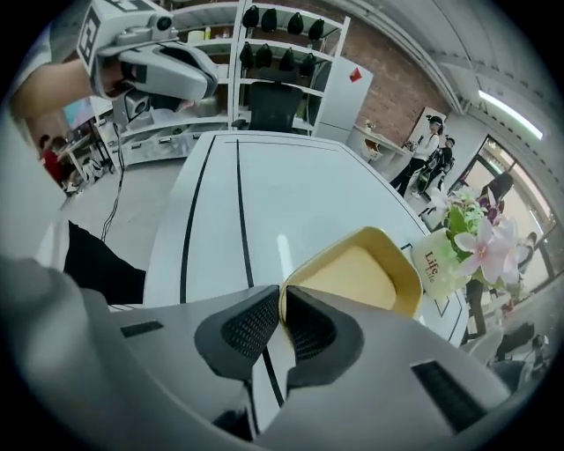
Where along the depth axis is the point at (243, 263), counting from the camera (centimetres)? 15.1 centimetres.
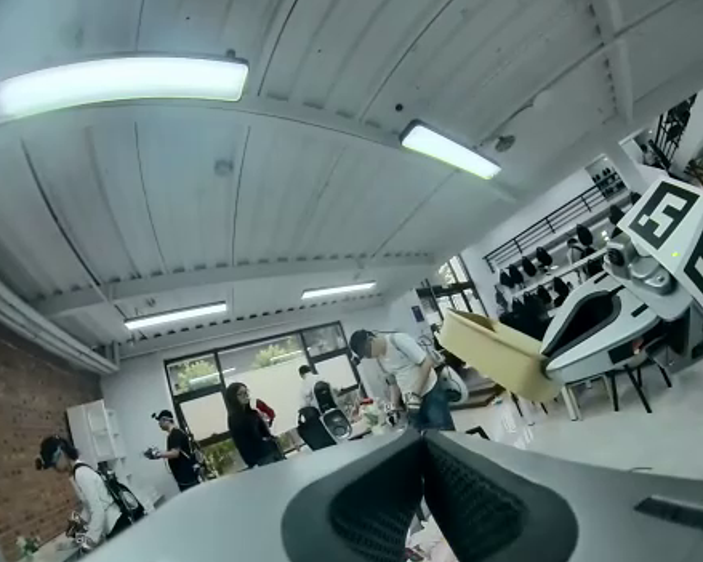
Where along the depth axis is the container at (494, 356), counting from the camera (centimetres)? 21.2 centimetres.
